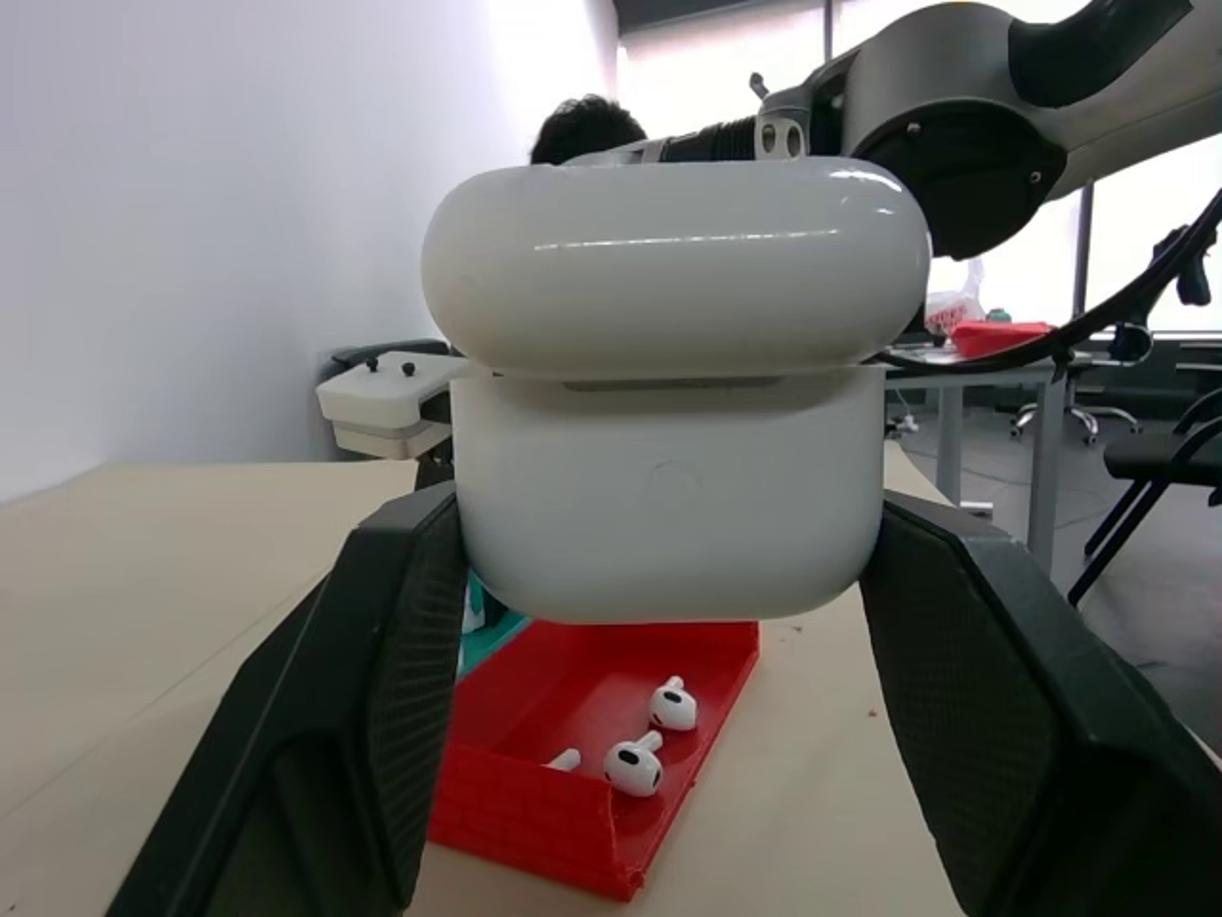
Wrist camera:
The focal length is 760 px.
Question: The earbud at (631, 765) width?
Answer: 2.0 centimeters

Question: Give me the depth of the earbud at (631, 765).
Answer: 27.1 centimeters

